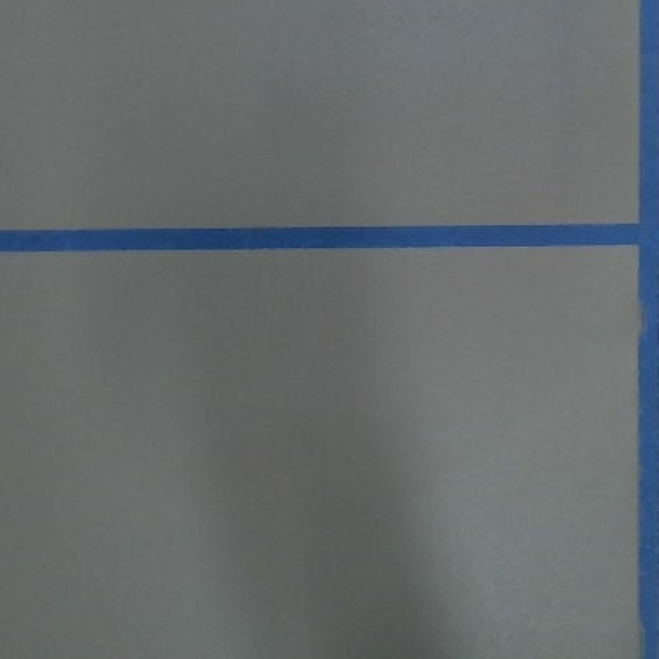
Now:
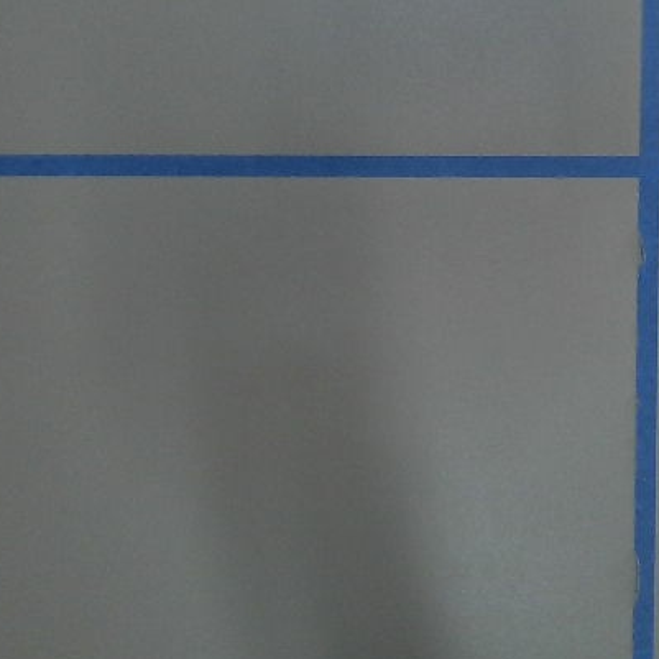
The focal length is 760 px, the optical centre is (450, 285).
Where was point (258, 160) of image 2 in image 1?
[257, 232]
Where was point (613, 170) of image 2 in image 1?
[613, 237]
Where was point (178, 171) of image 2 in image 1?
[176, 244]
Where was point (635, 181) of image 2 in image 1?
[634, 248]
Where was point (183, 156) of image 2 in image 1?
[181, 230]
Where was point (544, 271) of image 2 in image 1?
[545, 340]
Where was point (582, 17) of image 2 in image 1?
[580, 85]
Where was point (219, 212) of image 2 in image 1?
[218, 285]
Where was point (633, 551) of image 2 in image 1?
[637, 617]
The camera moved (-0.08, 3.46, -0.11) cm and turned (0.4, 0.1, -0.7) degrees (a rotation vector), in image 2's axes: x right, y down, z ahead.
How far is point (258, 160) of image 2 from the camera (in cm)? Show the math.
Match in image 1: (257, 232)
Lens distortion: small
Without the rotation = (257, 232) rotated by (-0.4, -0.1, 0.7) degrees = (256, 235)
Parallax in y = 235 - 160 = 75 px
Pixels from centre = 235 - 285 = -50 px
Depth = (focal length · move down - pixels from centre · move ahead) / parallax = (760 · 3.46 - (-50) · (-0.11)) / 75 = (2629.6 - 5.5) / 75 = 2624.1 / 75 = 35.0 cm
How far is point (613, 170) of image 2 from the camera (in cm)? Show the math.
Match in image 1: (613, 237)
Lens distortion: small
Without the rotation = (613, 237) rotated by (-0.4, -0.1, 0.7) degrees = (612, 244)
Parallax in y = 244 - 170 = 74 px
Pixels from centre = 244 - 285 = -41 px
Depth = (focal length · move down - pixels from centre · move ahead) / parallax = (760 · 3.46 - (-41) · (-0.11)) / 74 = (2629.6 - 4.51) / 74 = 2625.09 / 74 = 35.5 cm
